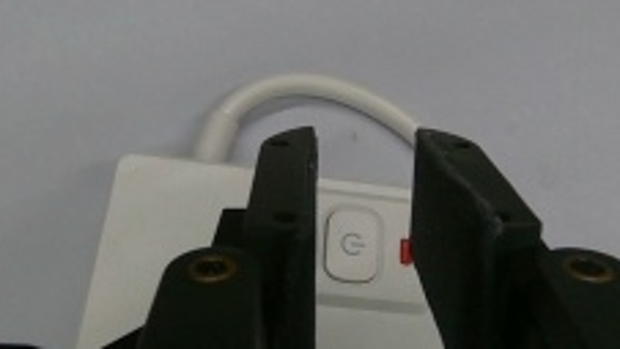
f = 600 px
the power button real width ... 1.3 centimeters
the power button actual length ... 1.9 centimeters
